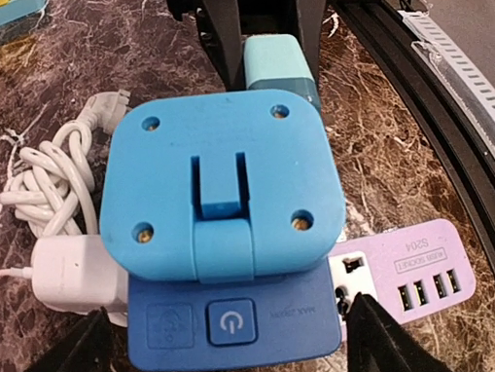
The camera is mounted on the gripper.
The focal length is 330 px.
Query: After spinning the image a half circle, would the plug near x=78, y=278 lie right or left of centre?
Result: right
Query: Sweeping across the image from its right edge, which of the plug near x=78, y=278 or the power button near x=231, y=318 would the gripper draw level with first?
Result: the power button
